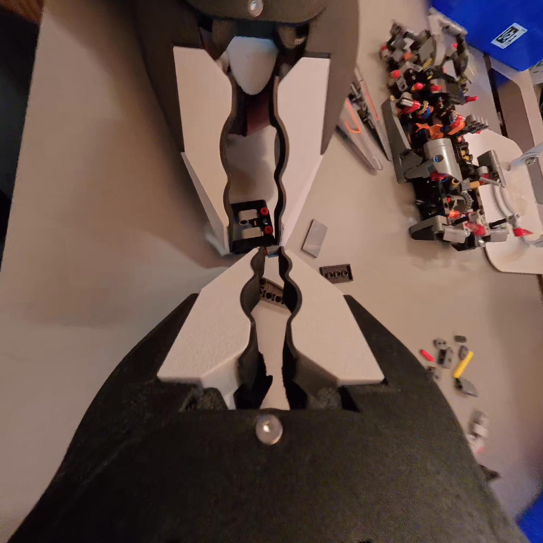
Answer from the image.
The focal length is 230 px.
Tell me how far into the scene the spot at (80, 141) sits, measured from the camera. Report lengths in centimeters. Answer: It's about 14.7 cm away.
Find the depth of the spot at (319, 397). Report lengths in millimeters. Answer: Maybe 59 mm.
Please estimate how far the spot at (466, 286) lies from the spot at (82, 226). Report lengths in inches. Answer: About 14.8 in apart.
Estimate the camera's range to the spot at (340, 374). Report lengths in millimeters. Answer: About 64 mm from the camera.
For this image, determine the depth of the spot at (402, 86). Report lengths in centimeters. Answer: It's 26.7 cm away.
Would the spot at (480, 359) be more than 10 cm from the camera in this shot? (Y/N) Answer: Y.
